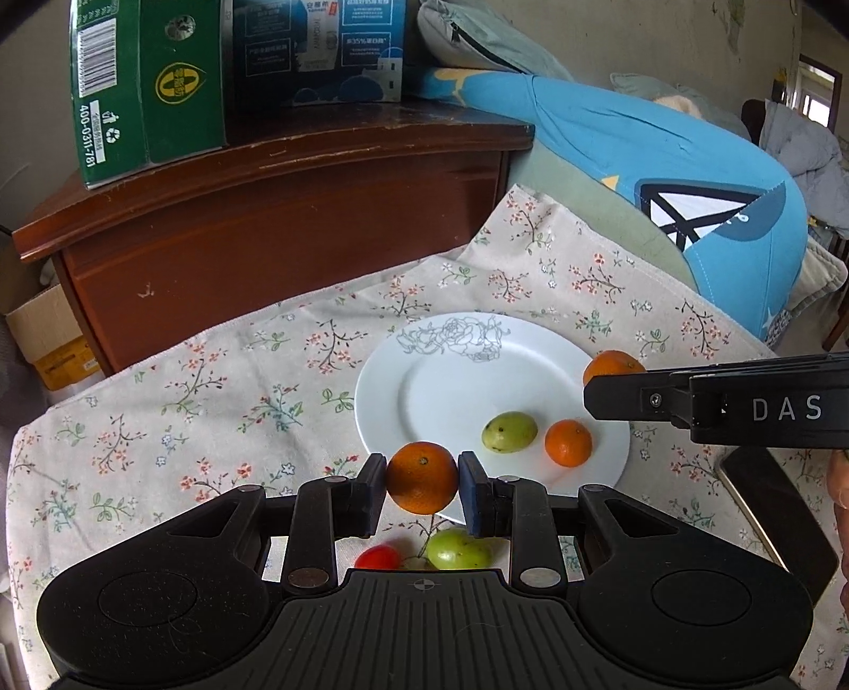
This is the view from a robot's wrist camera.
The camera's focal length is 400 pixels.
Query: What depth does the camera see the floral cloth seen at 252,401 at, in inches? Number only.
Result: 10.9
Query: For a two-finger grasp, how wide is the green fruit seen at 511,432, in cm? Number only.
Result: 2.6
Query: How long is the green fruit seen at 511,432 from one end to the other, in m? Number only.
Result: 0.038
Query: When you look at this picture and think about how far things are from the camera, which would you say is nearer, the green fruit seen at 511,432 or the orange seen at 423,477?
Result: orange
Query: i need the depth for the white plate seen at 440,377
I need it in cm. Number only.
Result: 30.6
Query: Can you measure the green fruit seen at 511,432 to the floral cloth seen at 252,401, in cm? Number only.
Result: 18.8
